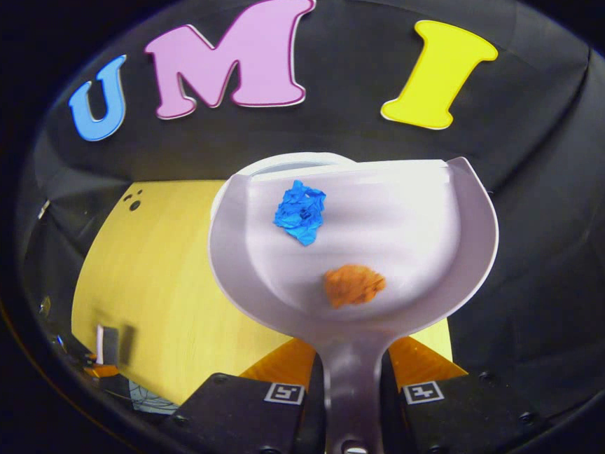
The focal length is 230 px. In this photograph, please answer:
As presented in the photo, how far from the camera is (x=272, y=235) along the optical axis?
186 millimetres

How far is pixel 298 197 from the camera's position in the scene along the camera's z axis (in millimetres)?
182

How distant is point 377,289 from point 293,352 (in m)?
0.076

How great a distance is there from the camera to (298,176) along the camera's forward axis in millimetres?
192

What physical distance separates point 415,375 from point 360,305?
0.075 m

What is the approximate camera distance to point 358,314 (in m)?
0.140

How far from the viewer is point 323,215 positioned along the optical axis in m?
0.178

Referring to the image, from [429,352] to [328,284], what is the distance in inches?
3.45

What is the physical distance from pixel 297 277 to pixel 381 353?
0.292ft

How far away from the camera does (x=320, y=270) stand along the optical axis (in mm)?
163

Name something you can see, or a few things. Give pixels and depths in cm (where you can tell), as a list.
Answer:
- desktop [146,281]
- orange crumpled scrap [354,285]: 14.9 cm
- dustpan [433,254]: 14.2 cm
- bin [294,161]
- blue crumpled scrap [300,211]: 17.9 cm

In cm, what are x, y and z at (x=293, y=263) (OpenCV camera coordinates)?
(-0.8, 3.1, 17.2)

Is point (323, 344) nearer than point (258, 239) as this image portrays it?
Yes

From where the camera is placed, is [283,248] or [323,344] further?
[283,248]

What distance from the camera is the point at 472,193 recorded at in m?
0.129

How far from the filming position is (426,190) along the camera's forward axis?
0.520 feet

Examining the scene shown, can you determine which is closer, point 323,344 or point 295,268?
point 323,344

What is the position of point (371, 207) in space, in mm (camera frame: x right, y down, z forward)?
(53, -18, 169)
